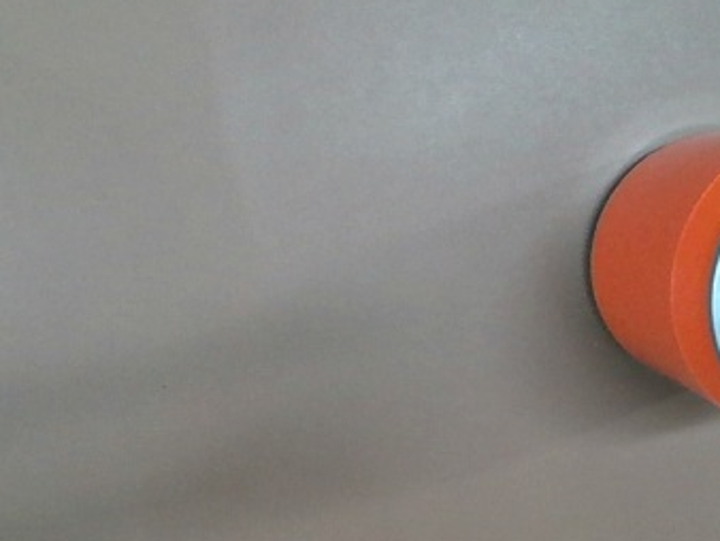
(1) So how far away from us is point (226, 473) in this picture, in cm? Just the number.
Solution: 64.6
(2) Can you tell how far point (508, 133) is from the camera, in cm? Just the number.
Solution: 61.5
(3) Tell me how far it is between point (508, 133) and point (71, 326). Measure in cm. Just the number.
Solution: 36.1
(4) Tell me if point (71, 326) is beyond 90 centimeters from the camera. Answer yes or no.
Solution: No.
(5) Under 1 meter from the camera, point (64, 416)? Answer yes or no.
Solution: Yes.
